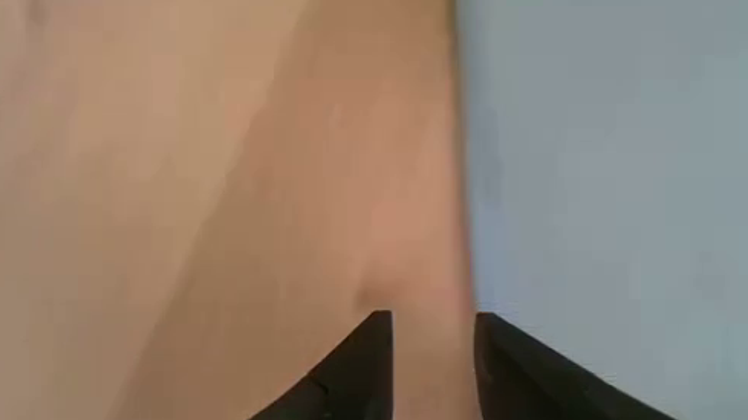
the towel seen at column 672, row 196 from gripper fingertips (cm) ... 10.4
